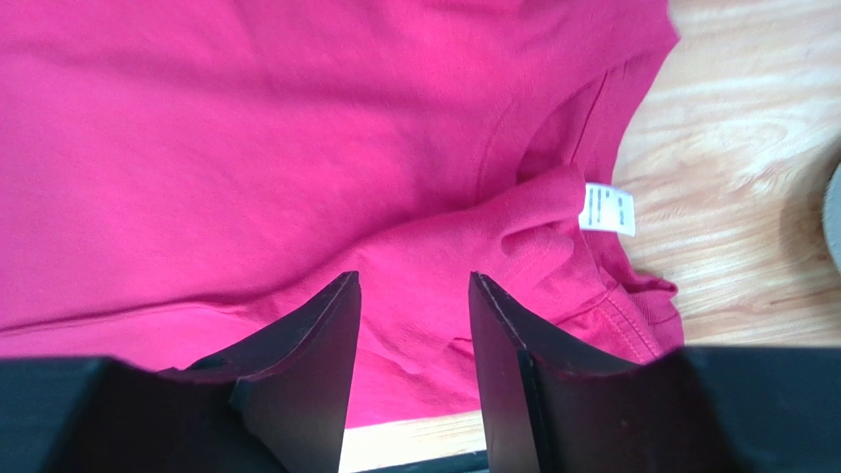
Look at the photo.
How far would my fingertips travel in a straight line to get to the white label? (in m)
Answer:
around 0.125 m
